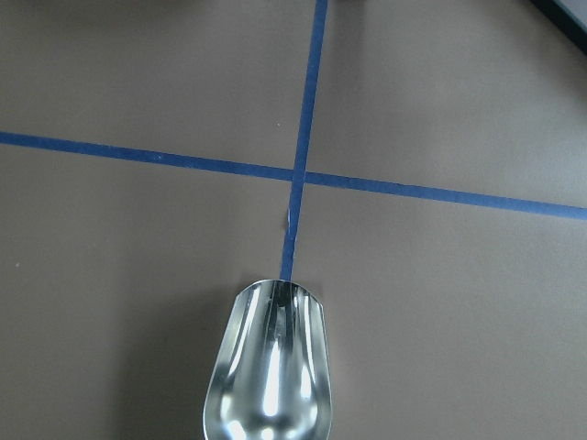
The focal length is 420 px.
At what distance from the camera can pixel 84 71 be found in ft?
1.172

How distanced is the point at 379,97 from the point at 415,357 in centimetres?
22.4

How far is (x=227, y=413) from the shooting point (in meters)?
0.323

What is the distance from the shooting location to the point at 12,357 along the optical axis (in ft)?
1.160

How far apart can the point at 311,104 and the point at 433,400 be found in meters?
0.272

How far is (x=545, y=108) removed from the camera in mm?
365

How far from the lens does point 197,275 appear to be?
35.8 centimetres

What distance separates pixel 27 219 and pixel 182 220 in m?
0.130

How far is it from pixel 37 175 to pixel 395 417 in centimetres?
36.5

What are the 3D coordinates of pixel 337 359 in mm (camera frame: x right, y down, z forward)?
(36, 120, 360)

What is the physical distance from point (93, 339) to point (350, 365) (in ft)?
0.715

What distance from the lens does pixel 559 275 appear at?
36.3 cm

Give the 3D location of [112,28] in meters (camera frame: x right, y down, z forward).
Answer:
(-0.154, -0.161, 0.358)

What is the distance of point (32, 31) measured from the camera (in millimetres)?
357

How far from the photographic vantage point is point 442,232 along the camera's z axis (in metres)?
0.362

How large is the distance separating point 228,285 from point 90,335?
0.123 meters

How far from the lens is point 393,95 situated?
1.189 feet

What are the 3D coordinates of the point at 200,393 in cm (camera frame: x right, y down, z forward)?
(-7.9, 14.7, 35.6)
